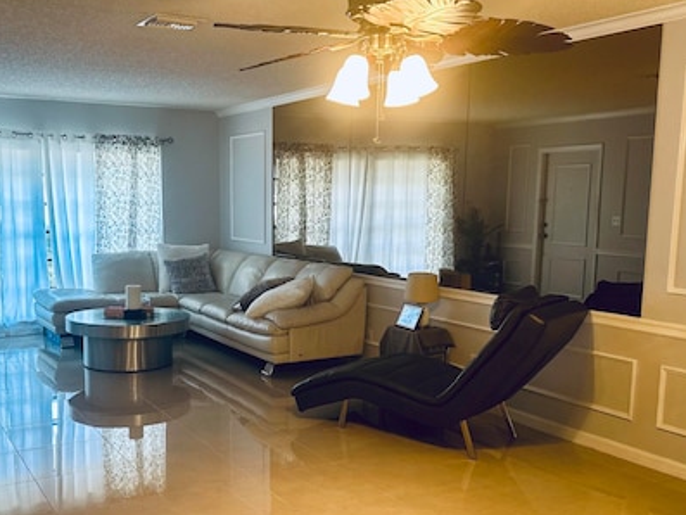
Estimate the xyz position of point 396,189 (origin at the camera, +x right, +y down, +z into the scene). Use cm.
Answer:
(42, -55, 616)

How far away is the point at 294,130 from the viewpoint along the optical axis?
719 centimetres

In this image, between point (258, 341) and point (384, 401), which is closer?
point (384, 401)

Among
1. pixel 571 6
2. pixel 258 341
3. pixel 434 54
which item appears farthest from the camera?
pixel 258 341

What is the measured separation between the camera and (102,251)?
7.79 m

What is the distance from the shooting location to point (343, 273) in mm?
6328

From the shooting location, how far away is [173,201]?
839 cm

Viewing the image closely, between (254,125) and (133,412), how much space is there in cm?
390

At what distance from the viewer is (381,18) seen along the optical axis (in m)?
2.57

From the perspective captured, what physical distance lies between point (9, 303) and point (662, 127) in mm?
6136

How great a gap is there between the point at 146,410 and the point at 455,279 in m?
2.40

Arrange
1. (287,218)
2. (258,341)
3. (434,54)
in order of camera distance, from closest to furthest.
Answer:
(434,54)
(258,341)
(287,218)

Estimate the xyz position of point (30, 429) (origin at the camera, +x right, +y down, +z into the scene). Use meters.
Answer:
(-1.97, 1.08, 4.44)

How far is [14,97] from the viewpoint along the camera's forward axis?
7292mm

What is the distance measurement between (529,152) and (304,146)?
268 centimetres

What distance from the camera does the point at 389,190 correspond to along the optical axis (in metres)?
6.24

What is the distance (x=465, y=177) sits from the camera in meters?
5.44

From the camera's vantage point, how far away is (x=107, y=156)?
7.83 metres

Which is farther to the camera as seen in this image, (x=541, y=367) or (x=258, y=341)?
(x=258, y=341)

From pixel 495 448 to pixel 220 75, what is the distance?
3579 mm

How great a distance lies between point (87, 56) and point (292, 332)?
2580mm

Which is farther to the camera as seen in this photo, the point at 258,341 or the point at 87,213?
the point at 87,213

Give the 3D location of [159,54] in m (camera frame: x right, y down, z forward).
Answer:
(-1.27, -1.40, 5.11)
